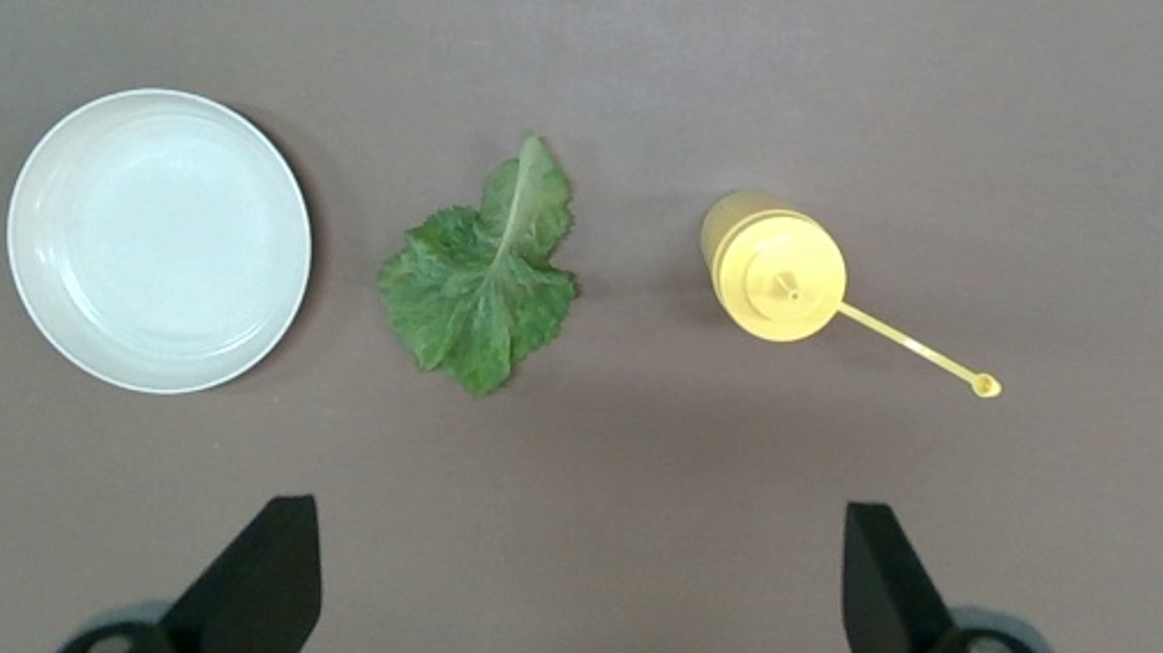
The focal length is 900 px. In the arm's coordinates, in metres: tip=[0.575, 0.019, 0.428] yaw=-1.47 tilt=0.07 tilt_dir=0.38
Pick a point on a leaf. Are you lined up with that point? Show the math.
Leaf: at (476, 298)
Going straight down, the gripper lands at: (640, 259)
Gap right in the image ≈ -0.107 m
Gap up in the image ≈ -0.023 m
Image right, in the arm's axes = (cos(yaw), sin(yaw)) = (cos(-1.47), sin(-1.47)) = (0.101, -0.995)
Image up, in the arm's axes = (-sin(yaw), cos(yaw)) = (0.995, 0.101)
Move = gap right · image right + gap up · image up = -0.107 · (0.101, -0.995) + (-0.023) · (0.995, 0.101) = (-0.034, 0.104) m
New position = tip + move = (0.575, 0.019) + (-0.034, 0.104) = (0.541, 0.123) m
Length of the move = √((-0.034)² + 0.104²) = 0.109 m
Lined up (within 0.02 m)? 0.109 ≥ 0.02, so no
